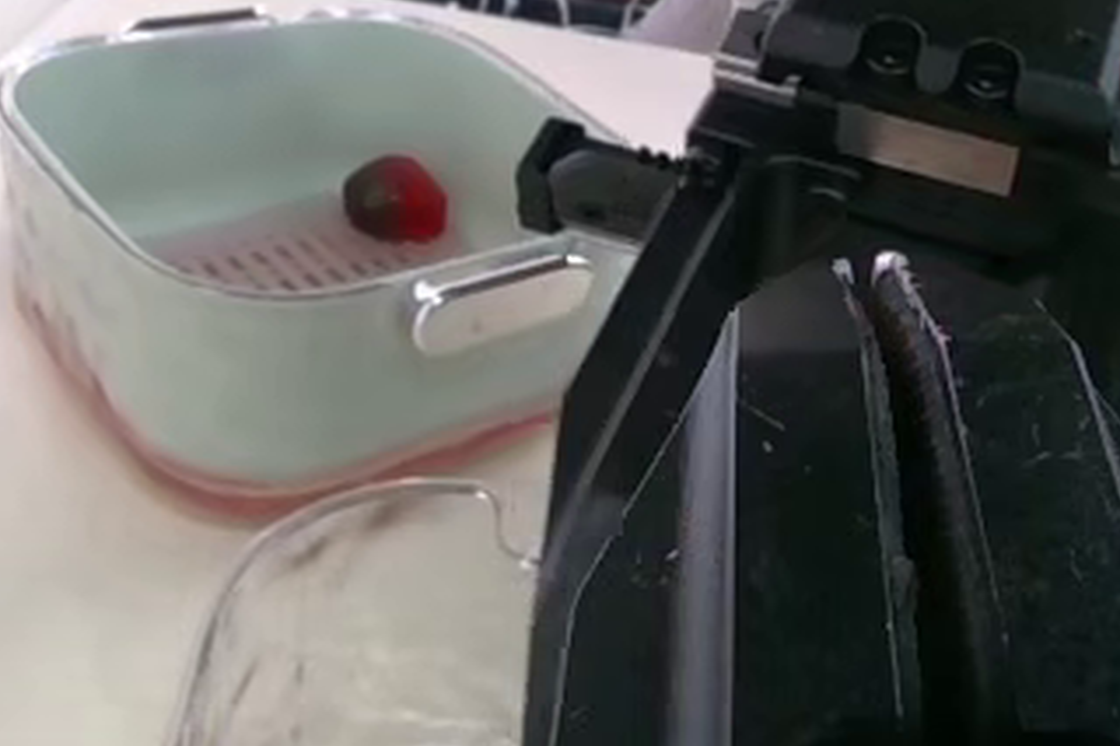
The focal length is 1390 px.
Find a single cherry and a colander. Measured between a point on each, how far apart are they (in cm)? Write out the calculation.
Single cherry: pixel (397, 194), depth ~ 43.7 cm
Colander: pixel (211, 110), depth ~ 42.9 cm
Difference in the image plane ~ 6.2 cm
Depth difference = 43.7 - 42.9 = 0.8 cm
Distance = sqrt(difference in the image plane**2 + depth difference**2) = sqrt(6.2**2 + 0.8**2) = 6.3 cm
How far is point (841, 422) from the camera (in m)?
0.069
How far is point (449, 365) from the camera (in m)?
0.345
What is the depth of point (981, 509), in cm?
6.3
